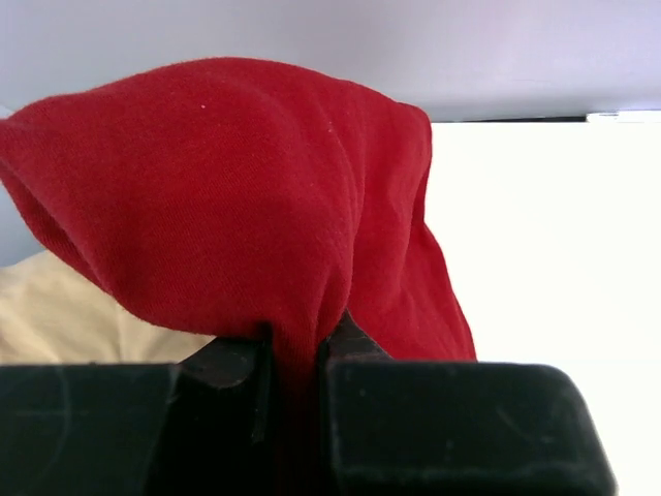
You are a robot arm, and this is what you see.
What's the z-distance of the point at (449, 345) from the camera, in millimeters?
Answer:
232 mm.
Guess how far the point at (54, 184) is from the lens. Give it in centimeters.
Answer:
Depth: 8.4 cm.
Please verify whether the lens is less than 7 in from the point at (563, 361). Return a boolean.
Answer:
False
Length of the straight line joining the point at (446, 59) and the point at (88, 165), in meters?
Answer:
~0.246 m
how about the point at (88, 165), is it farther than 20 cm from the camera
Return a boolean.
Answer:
False
